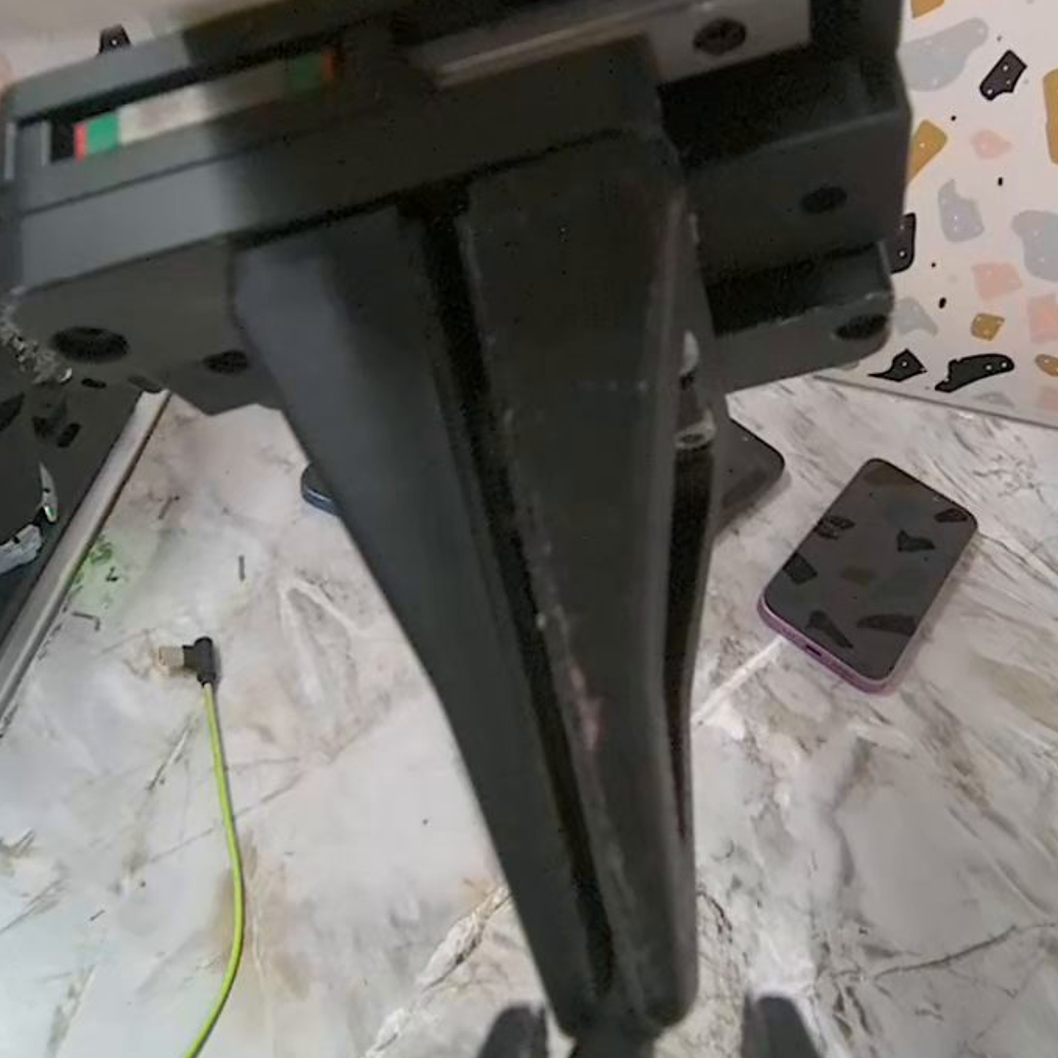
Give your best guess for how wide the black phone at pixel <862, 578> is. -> Approx. 6.9 centimeters.
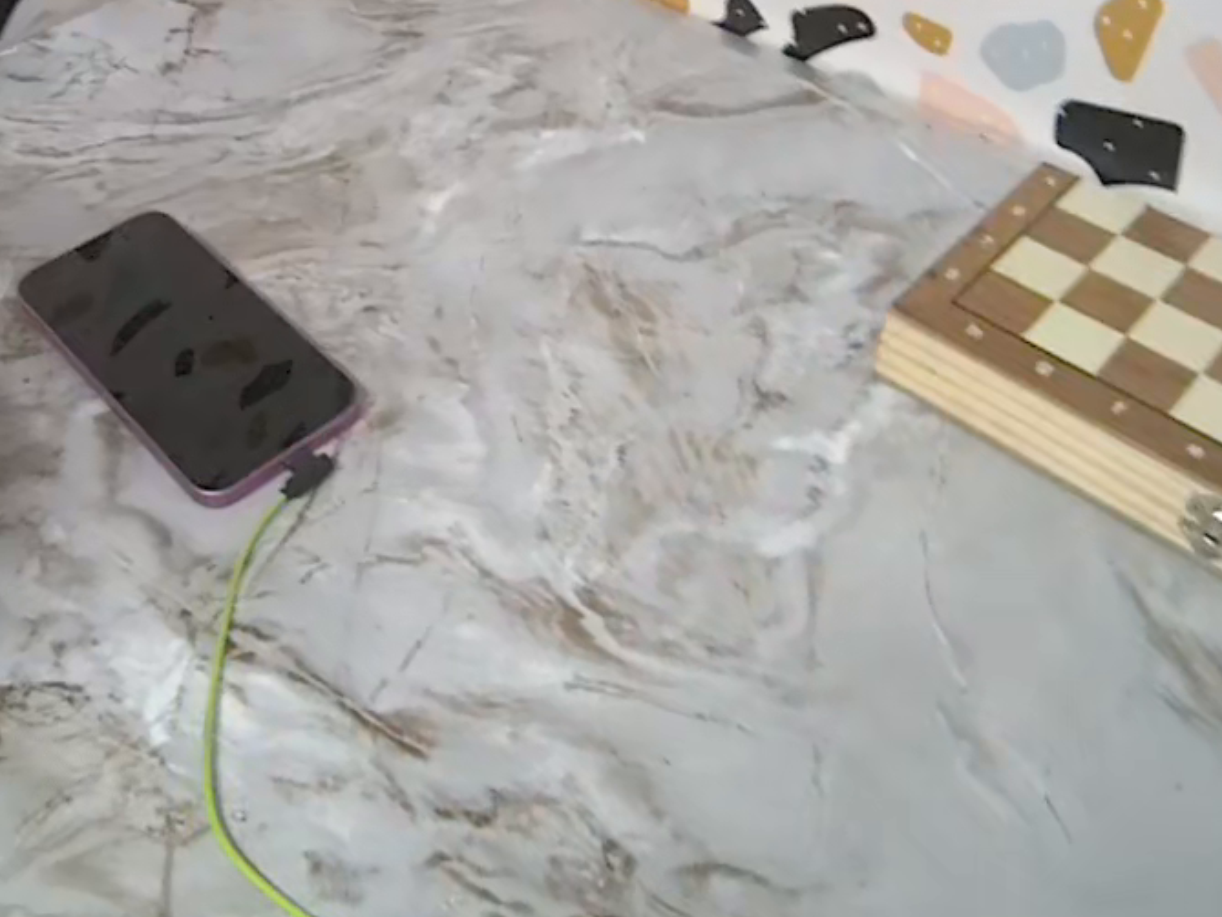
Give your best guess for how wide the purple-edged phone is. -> Approx. 6.7 centimeters.
